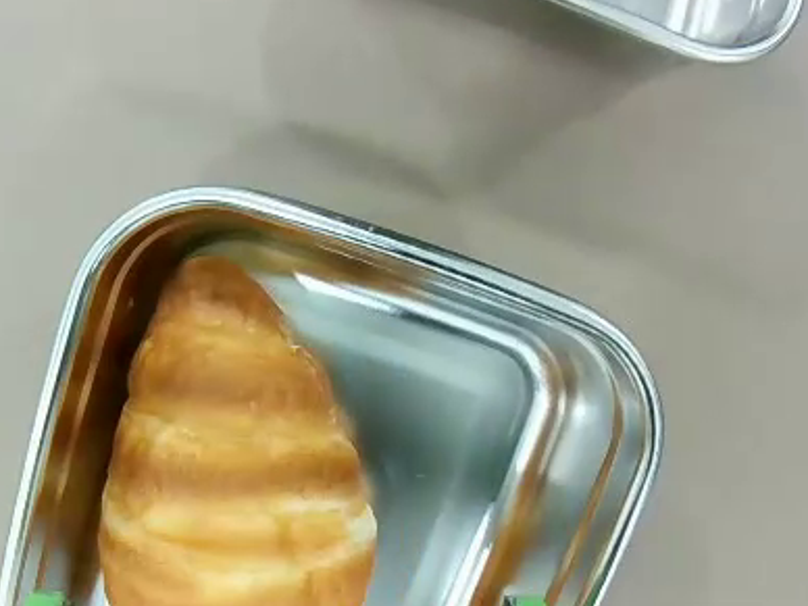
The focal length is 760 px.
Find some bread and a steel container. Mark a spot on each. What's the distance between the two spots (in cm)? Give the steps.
Bread: pixel (236, 519), depth: about 16.8 cm
Steel container: pixel (613, 415), depth: about 16.0 cm
Offset across the image: about 8.8 cm
Depth offset = 16.8 - 16.0 = 0.8 cm
Straight-line distance = sqrt(offset across the image^2 + depth offset^2) = sqrt(8.8^2 + 0.8^2) = 8.8 cm
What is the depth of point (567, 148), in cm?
18.9
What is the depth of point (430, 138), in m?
0.191
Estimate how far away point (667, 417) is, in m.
0.201
